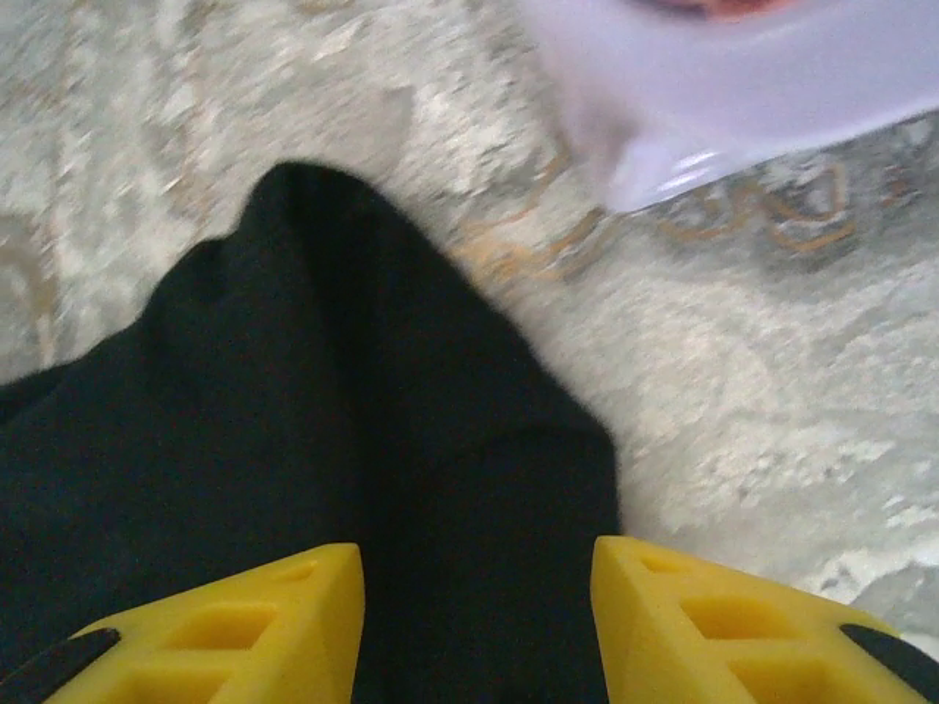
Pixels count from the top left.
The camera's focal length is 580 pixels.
Question: I'd like the distance from the camera to the black cloth near (x=323, y=396).
(1) 1.8 inches
(2) 3.0 inches
(3) 8.0 inches
(4) 4.9 inches
Answer: (4)

Question: Is the gripper currently to the right of the black cloth near (x=323, y=396), so that it must move left?
(1) No
(2) Yes
Answer: (2)

